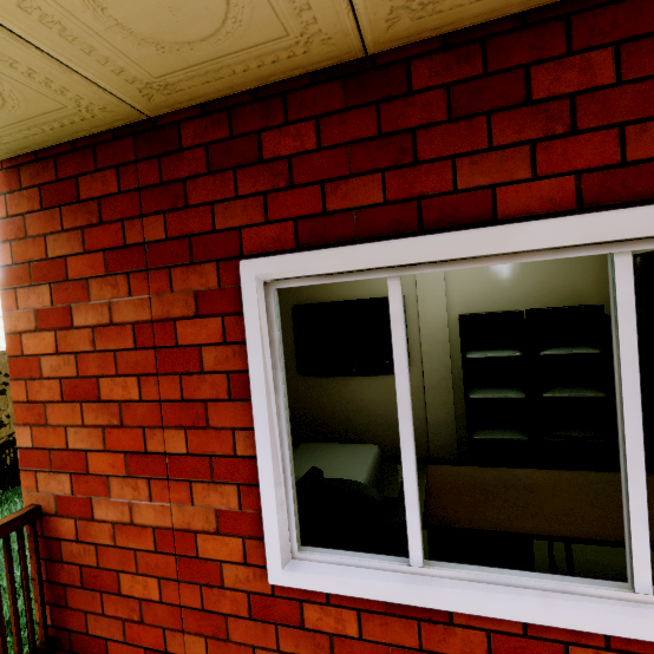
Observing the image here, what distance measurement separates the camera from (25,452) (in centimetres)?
208

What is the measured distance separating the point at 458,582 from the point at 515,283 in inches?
127

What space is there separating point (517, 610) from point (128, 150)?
247cm

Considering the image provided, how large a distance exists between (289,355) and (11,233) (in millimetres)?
3117

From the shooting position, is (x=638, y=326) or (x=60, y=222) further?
(x=638, y=326)

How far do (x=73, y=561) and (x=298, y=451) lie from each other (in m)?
2.25

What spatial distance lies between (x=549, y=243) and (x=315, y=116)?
0.99 meters

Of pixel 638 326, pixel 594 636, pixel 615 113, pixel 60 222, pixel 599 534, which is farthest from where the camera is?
pixel 638 326

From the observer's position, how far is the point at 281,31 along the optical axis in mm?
1238

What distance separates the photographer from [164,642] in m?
1.89

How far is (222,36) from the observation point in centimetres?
123

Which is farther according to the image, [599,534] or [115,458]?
[115,458]

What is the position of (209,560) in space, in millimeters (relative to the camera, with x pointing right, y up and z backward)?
(-548, -1084, -1775)

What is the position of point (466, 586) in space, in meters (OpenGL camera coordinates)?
(0.52, -0.97, -1.44)

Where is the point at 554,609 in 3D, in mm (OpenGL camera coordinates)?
(790, -983, -1343)

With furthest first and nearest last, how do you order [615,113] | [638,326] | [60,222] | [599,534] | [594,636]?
[638,326], [60,222], [599,534], [594,636], [615,113]

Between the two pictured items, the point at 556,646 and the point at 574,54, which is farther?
the point at 556,646

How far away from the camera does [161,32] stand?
47.0 inches

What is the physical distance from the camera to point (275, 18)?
118cm

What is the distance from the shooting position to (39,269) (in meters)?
1.96

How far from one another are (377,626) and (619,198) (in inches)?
71.6

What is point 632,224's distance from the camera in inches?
46.8

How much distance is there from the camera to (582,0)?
3.94ft
